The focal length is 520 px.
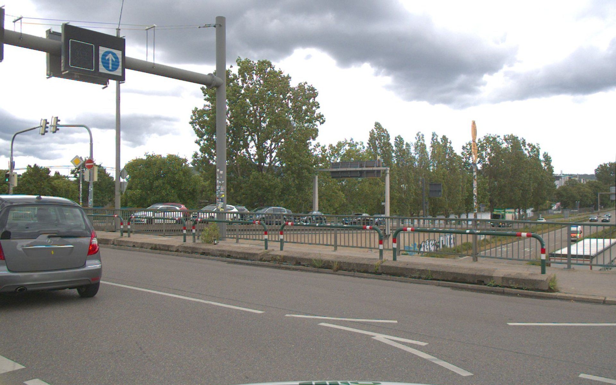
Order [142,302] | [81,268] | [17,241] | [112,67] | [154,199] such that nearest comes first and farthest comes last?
[17,241] → [81,268] → [142,302] → [112,67] → [154,199]

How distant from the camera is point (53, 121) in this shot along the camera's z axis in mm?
33904

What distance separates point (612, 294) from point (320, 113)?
62.0 m

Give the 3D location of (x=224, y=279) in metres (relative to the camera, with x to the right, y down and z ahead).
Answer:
(-1.82, 1.76, 10.61)

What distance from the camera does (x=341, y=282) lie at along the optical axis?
1021 centimetres

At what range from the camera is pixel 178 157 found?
5275 cm

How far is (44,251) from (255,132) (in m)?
60.0

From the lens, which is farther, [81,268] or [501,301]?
[501,301]

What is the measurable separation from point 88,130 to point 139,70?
17.2 metres

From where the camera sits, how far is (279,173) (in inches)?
2622

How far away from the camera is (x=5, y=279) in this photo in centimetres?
672

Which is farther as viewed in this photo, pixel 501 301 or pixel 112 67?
pixel 112 67

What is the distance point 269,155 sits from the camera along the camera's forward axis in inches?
2464

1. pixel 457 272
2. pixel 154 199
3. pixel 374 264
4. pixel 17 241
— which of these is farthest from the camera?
pixel 154 199

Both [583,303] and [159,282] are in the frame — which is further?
[159,282]

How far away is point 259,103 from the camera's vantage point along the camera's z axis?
204 ft

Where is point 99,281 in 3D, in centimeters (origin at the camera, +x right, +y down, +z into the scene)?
(-306, 126, 743)

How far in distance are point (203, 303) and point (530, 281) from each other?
18.4 ft

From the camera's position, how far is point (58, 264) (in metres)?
6.89

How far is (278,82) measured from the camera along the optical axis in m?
65.9

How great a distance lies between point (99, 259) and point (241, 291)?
264 centimetres

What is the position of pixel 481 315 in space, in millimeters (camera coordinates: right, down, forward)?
(2347, 1675, 7211)

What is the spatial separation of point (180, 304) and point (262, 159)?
5589 cm
